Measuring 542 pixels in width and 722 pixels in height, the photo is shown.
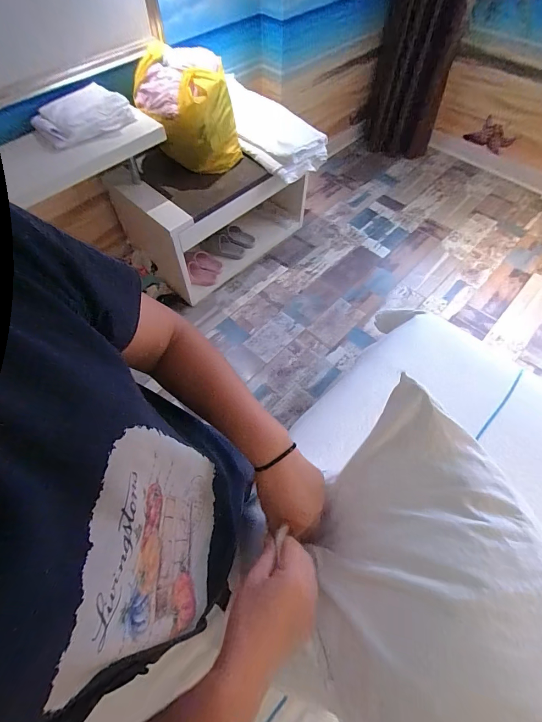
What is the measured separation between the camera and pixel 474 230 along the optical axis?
1.852m

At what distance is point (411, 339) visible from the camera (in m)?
1.111

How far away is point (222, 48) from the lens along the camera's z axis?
4.494 feet

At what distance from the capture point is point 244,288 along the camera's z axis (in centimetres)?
160.1

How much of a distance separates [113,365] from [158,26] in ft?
4.011

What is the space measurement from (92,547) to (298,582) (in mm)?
201

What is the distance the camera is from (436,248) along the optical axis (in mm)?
1793

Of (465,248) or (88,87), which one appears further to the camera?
(465,248)

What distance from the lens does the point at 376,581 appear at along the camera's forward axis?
357 millimetres

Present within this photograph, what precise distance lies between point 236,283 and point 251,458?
130.6cm

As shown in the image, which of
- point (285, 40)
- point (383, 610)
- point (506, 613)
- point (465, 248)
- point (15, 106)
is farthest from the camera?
point (465, 248)

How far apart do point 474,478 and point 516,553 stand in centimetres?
7.3

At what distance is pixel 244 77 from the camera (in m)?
1.472

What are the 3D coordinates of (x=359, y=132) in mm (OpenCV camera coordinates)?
(537, -1383, 2040)

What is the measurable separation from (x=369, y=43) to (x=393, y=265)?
1081mm

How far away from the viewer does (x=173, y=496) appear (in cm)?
31.9

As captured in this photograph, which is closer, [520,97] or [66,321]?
[66,321]

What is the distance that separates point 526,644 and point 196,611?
299 mm

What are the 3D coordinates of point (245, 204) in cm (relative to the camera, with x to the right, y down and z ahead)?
(-10.4, -65.0, 140.0)

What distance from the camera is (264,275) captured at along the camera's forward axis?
1.644 metres

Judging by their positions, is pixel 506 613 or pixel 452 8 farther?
pixel 452 8

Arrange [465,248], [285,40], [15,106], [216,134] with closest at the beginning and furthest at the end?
1. [15,106]
2. [216,134]
3. [285,40]
4. [465,248]

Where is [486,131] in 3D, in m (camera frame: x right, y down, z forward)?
(1.257, -1.337, 1.963)
